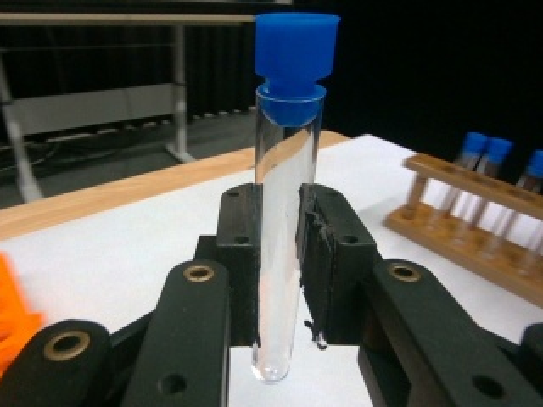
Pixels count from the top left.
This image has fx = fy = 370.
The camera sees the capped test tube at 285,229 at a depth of 8 centimeters.
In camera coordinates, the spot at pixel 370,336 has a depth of 8 centimeters.
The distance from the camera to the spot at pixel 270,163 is 7 centimeters.
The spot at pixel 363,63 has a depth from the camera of 127 centimeters.
